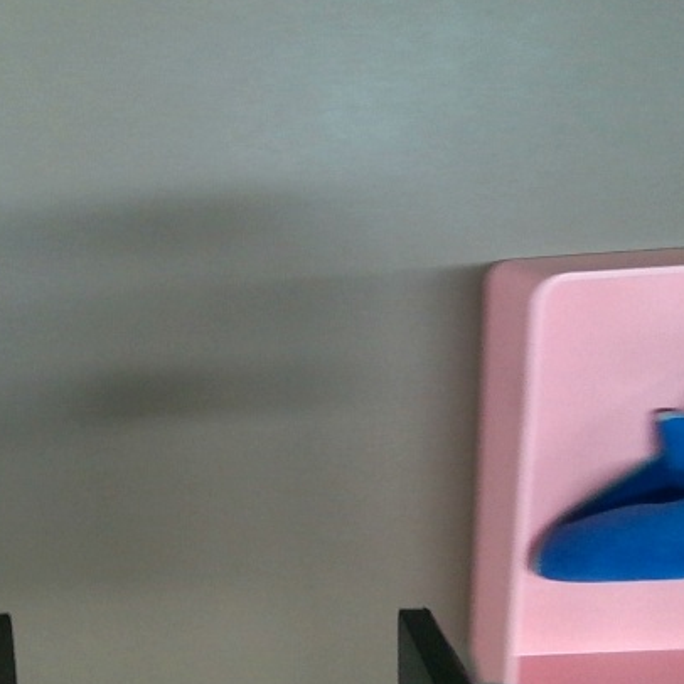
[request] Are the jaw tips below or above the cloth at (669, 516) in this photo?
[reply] below
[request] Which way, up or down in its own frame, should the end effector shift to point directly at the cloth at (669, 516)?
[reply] down
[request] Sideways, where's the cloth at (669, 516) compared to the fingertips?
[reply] 26.3 cm right
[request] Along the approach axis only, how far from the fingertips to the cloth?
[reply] 21.6 cm
